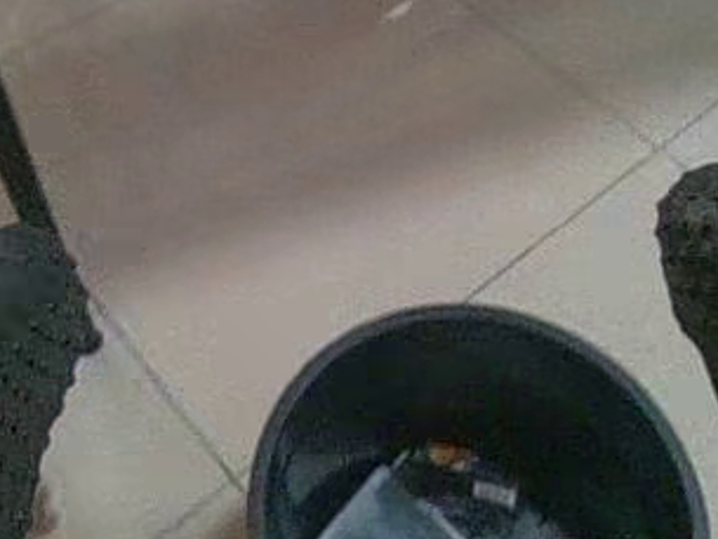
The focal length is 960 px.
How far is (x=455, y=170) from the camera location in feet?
2.801

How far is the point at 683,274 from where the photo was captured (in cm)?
9.6

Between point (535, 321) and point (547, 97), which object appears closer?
point (535, 321)

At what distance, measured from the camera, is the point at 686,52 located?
92.8 cm

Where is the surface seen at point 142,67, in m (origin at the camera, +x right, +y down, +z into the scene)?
(-0.208, -0.193, 0.891)

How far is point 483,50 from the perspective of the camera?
0.923 m

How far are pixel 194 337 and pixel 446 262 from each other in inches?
8.59

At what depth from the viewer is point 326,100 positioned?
88.4cm

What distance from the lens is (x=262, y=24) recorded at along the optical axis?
0.926m

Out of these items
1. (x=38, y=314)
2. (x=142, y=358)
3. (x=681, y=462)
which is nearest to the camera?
(x=38, y=314)

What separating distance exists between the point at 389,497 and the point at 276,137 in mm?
354

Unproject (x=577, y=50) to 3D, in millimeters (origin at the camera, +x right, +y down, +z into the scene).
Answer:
(212, -213, 926)

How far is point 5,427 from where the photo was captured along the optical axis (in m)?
0.079

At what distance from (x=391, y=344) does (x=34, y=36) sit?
21.47 inches

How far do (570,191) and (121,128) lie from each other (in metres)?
0.407

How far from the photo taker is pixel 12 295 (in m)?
0.082

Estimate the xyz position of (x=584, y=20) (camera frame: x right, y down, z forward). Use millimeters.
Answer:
(224, -248, 945)

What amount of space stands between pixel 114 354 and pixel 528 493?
1.091 feet

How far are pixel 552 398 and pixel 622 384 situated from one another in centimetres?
6.3

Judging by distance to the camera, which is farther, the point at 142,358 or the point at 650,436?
the point at 142,358

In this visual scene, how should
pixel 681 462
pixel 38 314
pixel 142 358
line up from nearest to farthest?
pixel 38 314, pixel 681 462, pixel 142 358

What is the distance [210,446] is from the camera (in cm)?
72.1

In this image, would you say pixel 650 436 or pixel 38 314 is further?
pixel 650 436
